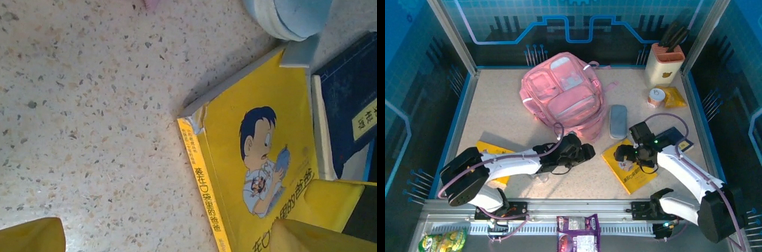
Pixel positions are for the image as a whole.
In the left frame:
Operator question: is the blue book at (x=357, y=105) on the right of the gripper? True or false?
true
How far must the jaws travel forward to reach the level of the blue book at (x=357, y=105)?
approx. 28.0 cm
